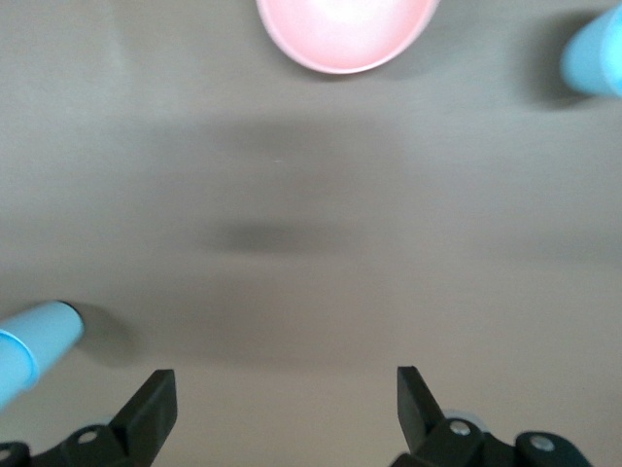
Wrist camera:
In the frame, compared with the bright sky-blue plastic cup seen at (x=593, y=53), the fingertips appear lower.
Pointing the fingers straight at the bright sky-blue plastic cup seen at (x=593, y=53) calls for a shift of 8.5 inches right and 7.0 inches up.
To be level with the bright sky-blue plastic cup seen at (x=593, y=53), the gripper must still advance 5.0 inches.
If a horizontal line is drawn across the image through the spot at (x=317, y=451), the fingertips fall above it.
